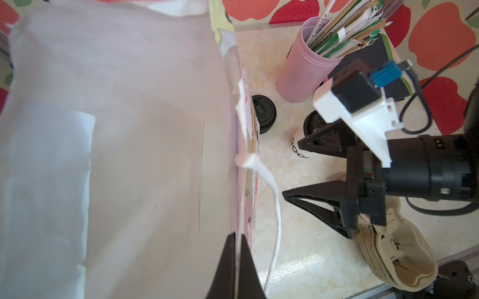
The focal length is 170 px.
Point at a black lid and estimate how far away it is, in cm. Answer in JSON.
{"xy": [265, 108], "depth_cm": 41.4}
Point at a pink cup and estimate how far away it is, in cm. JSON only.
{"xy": [306, 69], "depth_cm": 36.6}
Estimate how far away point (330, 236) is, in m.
0.393
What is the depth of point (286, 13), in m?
0.558
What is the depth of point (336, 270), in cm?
37.4
